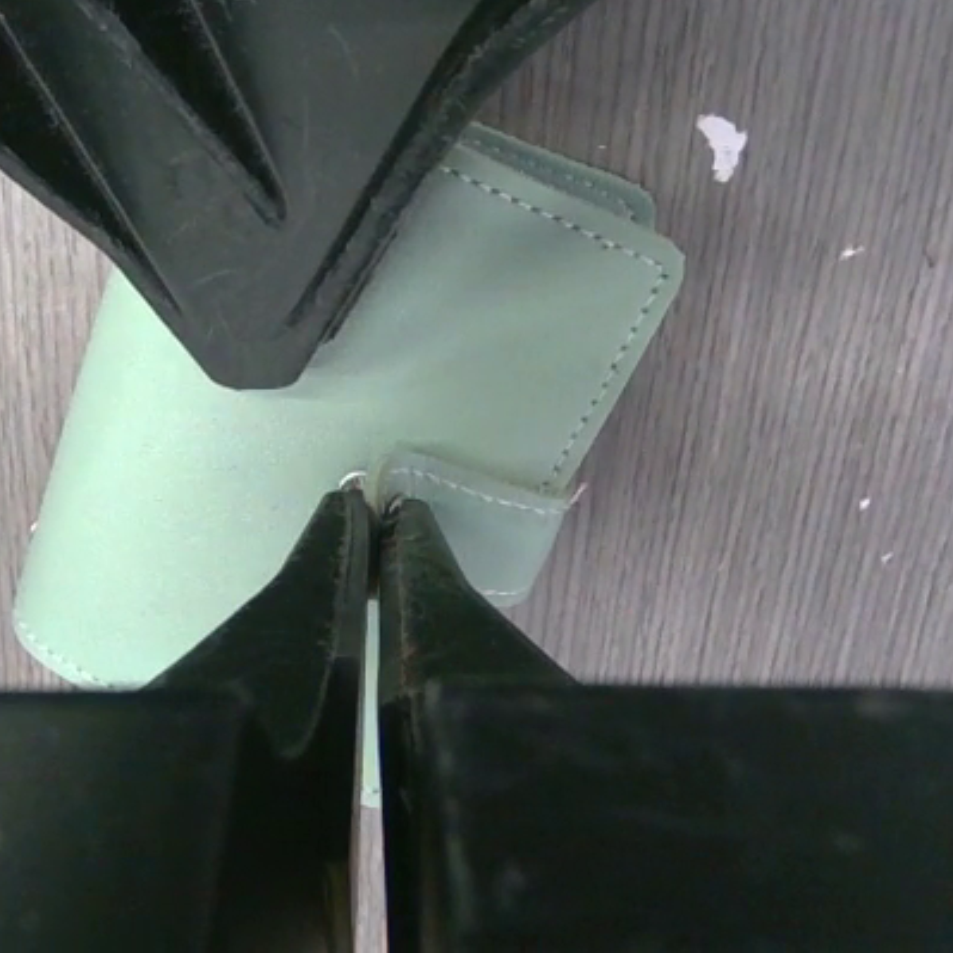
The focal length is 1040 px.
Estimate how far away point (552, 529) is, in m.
0.153
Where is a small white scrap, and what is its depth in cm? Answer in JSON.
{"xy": [724, 146], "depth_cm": 15.8}
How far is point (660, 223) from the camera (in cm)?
16.3
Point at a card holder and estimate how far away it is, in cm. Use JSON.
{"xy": [490, 323], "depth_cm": 14.2}
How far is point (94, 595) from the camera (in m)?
0.162
